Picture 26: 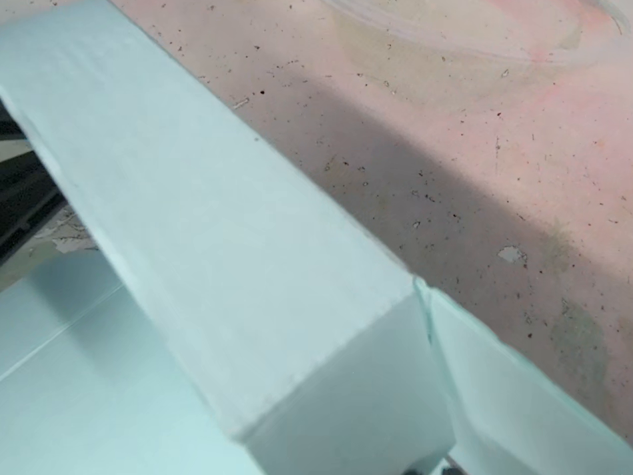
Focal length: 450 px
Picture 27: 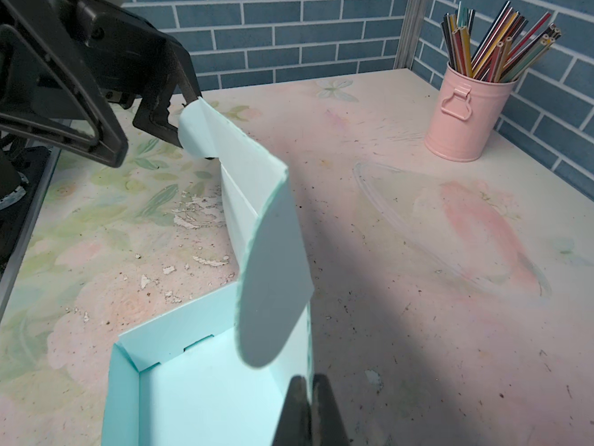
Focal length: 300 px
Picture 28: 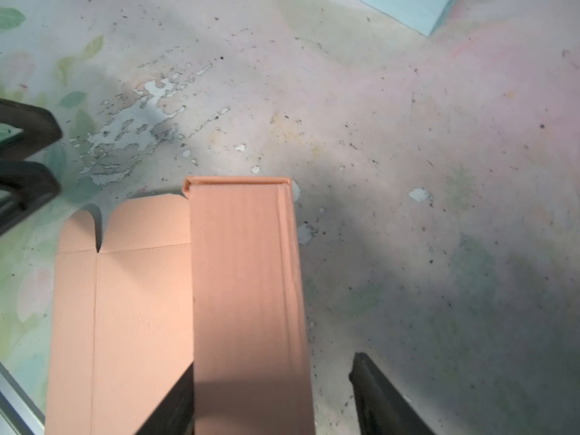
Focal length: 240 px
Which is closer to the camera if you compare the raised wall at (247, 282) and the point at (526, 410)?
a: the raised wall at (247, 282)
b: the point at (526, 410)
a

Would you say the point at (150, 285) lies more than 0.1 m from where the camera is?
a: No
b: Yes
b

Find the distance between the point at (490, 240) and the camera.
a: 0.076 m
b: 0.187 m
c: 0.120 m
b

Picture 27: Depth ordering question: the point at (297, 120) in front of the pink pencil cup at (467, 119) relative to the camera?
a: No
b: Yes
a

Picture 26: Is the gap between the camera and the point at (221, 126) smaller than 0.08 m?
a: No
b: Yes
a

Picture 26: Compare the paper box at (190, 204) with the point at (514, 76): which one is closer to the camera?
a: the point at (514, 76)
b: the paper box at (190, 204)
b

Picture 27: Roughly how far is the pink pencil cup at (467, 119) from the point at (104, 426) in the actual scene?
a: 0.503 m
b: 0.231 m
a

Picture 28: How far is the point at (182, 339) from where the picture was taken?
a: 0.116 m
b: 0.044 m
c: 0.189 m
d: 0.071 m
c

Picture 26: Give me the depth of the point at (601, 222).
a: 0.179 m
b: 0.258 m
b

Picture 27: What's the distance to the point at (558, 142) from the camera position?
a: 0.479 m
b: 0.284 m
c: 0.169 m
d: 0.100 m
a

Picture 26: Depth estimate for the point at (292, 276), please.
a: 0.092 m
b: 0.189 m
a

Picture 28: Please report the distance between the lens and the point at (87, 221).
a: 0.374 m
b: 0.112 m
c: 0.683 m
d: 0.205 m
d

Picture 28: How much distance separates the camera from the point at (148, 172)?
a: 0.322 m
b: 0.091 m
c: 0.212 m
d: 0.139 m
c

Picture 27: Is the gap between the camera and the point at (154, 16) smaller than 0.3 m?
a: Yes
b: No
b

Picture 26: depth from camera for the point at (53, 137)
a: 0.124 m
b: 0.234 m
a

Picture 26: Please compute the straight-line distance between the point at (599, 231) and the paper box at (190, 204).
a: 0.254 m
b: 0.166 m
a

